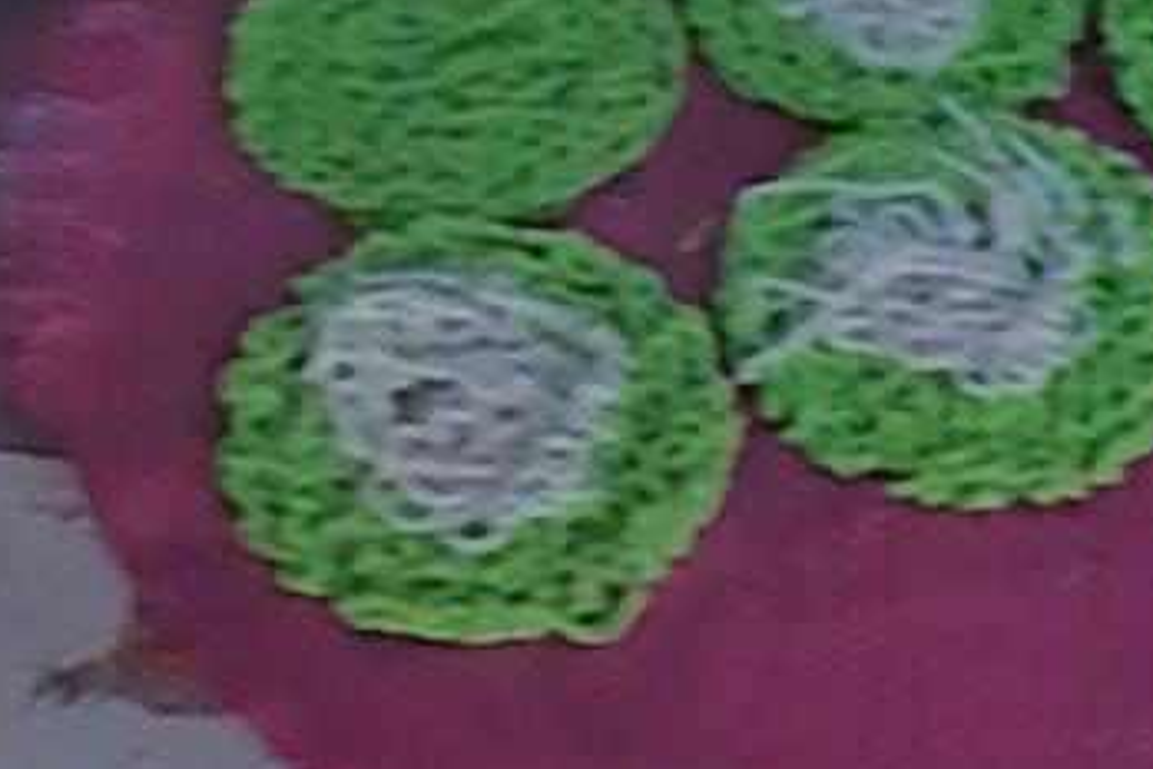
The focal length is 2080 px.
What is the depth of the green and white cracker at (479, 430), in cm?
33.3
